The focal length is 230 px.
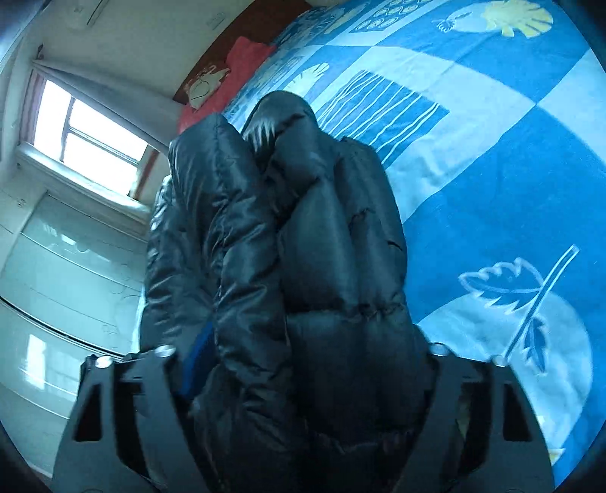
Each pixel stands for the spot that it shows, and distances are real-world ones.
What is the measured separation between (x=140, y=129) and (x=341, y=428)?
2041mm

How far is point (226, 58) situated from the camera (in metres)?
1.08

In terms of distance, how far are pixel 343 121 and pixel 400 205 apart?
0.11 meters

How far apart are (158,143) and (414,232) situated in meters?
1.98

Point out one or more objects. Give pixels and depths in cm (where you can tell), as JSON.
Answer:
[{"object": "bright window", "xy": [83, 129]}, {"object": "bed cover", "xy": [493, 170], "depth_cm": 8.0}, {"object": "jacket", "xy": [322, 228]}]

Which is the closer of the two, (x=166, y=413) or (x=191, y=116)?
(x=166, y=413)

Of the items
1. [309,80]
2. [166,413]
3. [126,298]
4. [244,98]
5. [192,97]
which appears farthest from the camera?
[126,298]

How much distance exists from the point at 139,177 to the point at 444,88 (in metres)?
2.45

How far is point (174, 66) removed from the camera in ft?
3.73

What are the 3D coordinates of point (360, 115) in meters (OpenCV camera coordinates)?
(0.048, -0.109, 0.170)

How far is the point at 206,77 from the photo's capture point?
104.7 cm

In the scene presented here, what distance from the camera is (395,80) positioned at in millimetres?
152

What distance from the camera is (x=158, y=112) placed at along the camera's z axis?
1289mm

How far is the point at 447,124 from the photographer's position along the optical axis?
105 millimetres

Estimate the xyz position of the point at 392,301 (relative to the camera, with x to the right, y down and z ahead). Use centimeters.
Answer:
(3.2, 2.0, 7.7)

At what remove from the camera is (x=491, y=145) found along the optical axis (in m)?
0.08

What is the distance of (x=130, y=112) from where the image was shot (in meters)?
1.18

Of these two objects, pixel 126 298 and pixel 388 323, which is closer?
pixel 388 323
